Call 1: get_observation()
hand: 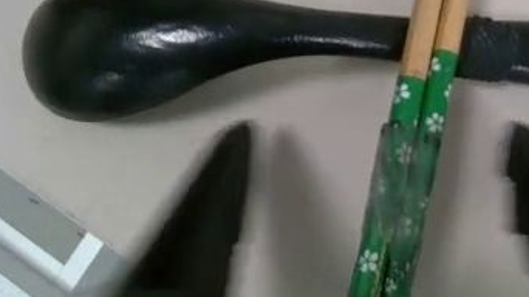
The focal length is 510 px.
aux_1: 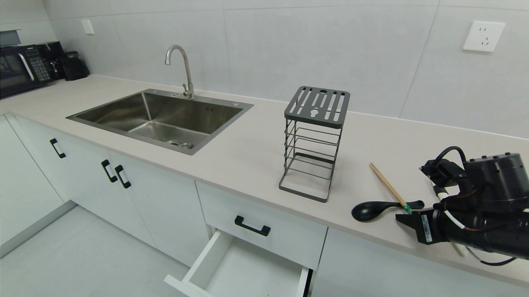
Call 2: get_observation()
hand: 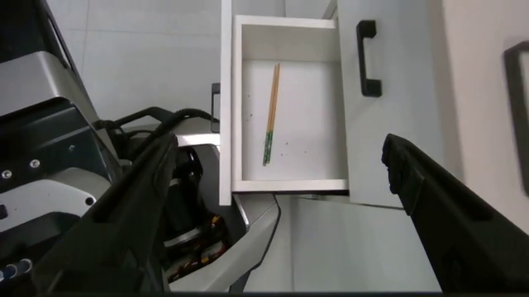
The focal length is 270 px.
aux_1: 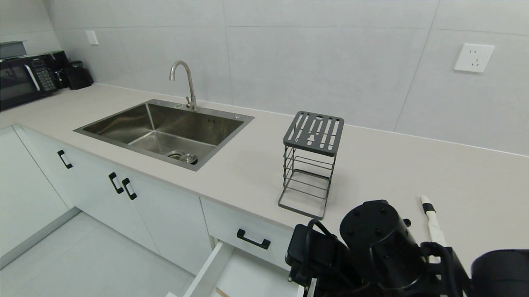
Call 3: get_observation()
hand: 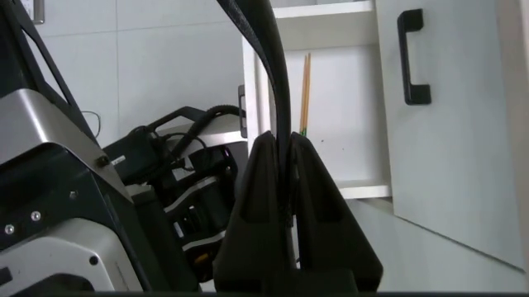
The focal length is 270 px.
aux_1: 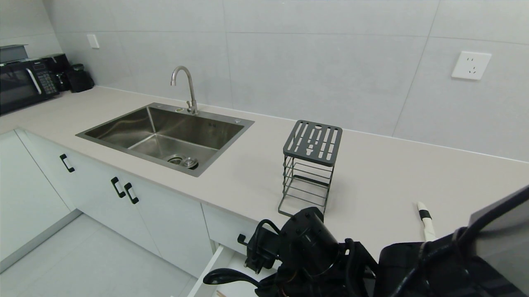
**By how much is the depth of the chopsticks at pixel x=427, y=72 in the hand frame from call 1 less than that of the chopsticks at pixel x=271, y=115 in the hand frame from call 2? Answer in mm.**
506 mm

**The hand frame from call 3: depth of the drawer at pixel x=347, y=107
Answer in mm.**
568 mm

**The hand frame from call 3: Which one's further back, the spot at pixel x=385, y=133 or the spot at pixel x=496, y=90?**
the spot at pixel x=385, y=133

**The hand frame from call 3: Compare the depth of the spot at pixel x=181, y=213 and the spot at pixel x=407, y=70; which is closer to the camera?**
the spot at pixel x=407, y=70

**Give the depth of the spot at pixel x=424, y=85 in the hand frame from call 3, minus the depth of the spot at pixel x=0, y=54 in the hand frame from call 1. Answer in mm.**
117 mm

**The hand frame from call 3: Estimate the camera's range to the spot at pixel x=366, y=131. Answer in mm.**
562 mm

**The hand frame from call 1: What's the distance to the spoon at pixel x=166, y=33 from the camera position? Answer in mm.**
126 mm

